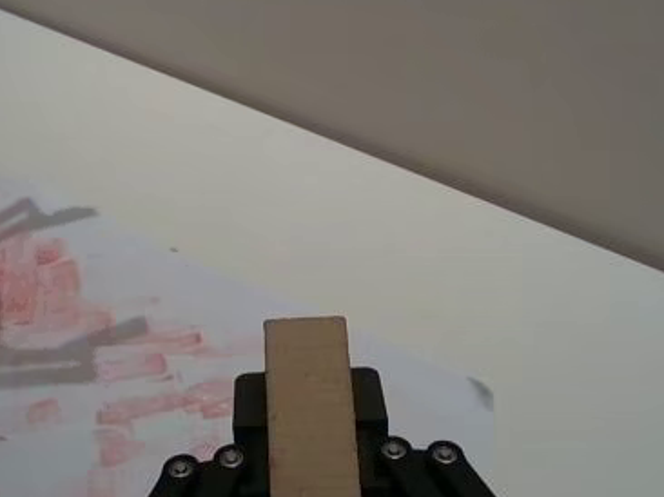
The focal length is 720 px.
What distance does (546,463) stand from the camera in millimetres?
280

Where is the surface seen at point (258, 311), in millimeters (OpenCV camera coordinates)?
(-32, 27, 312)

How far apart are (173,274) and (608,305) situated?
0.201 metres

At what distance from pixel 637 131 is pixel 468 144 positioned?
8.4 centimetres

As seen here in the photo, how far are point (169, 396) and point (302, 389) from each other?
148mm

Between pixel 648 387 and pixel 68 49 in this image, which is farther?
pixel 68 49

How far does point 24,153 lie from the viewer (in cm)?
36.3

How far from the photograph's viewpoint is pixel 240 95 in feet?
1.418

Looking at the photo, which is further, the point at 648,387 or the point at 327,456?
the point at 648,387

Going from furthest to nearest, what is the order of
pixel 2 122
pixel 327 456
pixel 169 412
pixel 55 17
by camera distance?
pixel 55 17 → pixel 2 122 → pixel 169 412 → pixel 327 456

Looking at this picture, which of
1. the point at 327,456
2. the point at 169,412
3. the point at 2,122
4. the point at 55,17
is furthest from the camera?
the point at 55,17

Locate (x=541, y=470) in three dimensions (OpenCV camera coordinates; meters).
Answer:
(0.079, 0.084, 0.277)

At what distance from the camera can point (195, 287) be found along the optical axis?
31.7cm

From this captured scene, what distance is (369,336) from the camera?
0.310m

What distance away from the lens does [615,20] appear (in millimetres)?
314

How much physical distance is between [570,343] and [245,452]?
211 millimetres

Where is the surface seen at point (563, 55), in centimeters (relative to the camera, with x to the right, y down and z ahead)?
(10.8, -9.0, 33.4)

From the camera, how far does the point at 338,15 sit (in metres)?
0.374

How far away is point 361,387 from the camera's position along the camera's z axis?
154mm

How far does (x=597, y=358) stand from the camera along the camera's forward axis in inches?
12.44

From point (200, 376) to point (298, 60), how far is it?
0.198 m

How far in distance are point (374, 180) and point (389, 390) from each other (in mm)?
129

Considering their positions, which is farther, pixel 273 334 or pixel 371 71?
pixel 371 71
